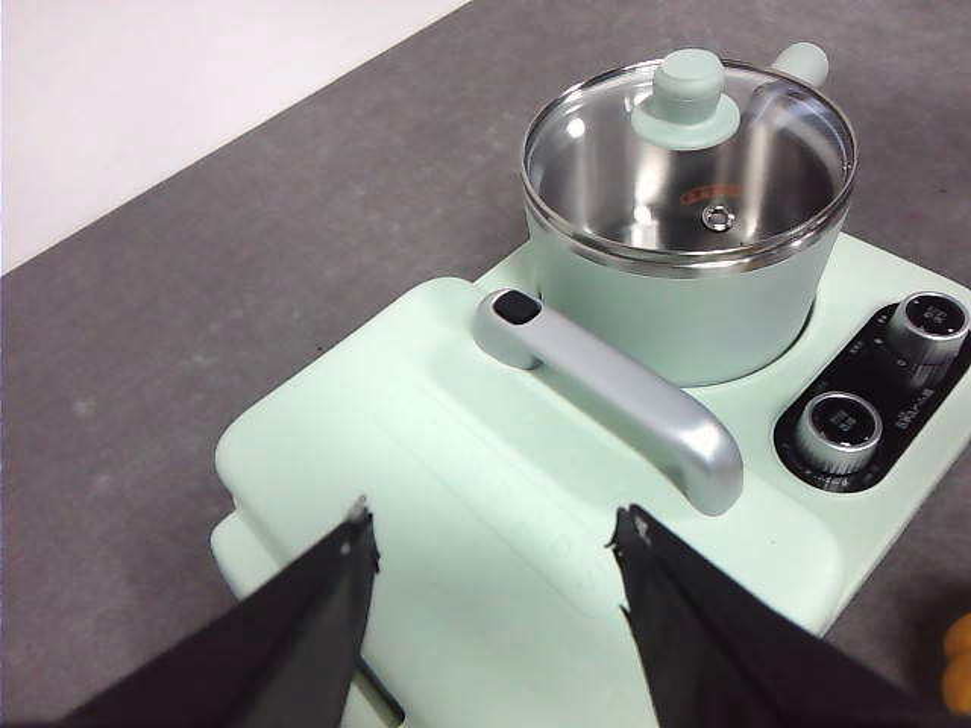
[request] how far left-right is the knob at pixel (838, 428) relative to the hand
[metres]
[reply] right: 0.151
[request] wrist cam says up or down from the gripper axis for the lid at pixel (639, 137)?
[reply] up
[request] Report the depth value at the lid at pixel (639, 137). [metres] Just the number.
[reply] 0.340
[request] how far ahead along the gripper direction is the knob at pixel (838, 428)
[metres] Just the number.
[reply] 0.175
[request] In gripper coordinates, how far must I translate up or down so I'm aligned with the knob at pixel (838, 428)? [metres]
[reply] down: 0.064
